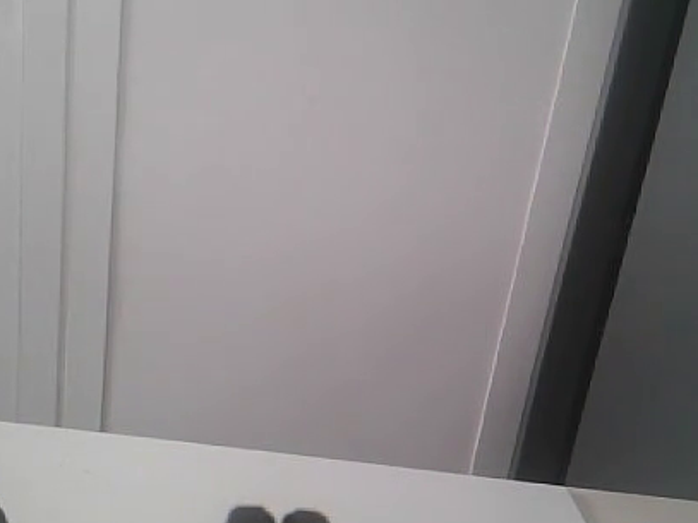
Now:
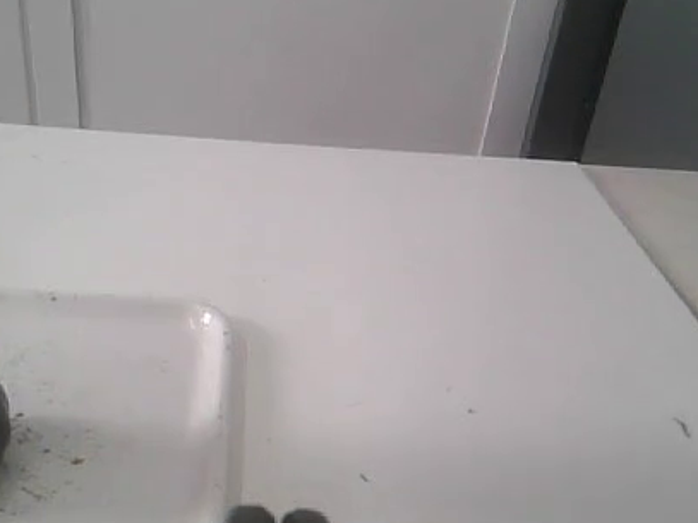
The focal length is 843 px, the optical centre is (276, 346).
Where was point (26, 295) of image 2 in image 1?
out of view
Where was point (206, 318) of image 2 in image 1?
out of view
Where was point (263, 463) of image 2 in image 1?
out of view
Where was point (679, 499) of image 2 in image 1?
out of view
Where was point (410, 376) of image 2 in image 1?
out of view
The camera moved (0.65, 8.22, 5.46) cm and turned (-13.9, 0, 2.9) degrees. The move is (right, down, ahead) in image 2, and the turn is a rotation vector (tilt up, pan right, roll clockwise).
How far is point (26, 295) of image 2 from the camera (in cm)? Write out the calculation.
Same point in image 1: out of view, so can't triangulate
Estimated depth ≈ 47.7 cm
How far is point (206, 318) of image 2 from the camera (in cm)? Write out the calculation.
Same point in image 1: out of view, so can't triangulate
Estimated depth ≈ 46.7 cm
